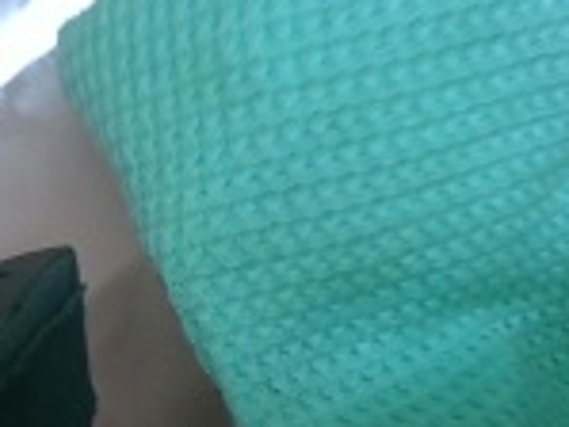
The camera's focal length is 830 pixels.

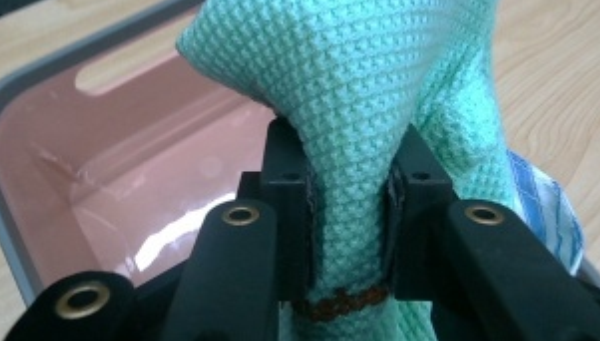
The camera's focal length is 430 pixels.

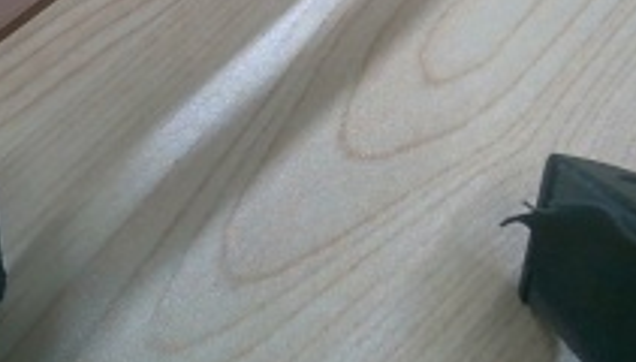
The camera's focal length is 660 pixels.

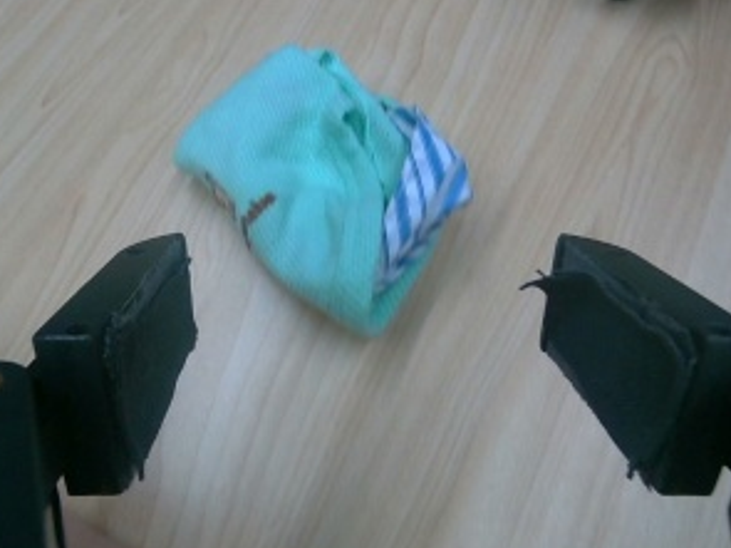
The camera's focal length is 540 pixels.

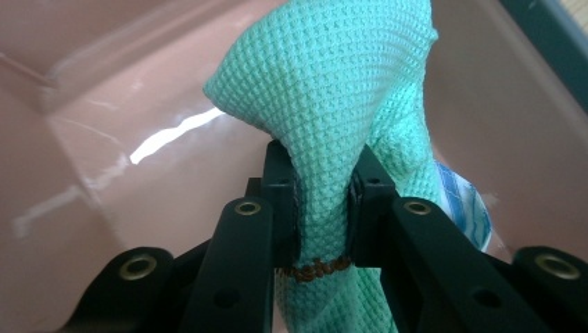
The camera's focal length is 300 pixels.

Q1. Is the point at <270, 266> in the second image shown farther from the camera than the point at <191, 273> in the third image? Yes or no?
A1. No

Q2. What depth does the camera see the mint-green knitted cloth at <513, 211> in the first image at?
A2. Approx. 3.3 in

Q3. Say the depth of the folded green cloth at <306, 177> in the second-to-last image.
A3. Approx. 8.9 in

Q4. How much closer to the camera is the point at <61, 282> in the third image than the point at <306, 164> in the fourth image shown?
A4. 5.4 in

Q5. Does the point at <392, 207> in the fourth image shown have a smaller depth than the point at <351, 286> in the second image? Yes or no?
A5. No

